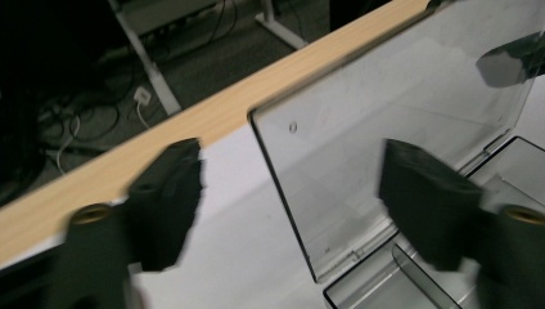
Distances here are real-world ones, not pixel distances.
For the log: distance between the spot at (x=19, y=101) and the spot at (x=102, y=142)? ~0.54 m
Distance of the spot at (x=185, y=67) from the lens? ~1.59 m
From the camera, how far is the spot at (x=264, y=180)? ~0.27 m
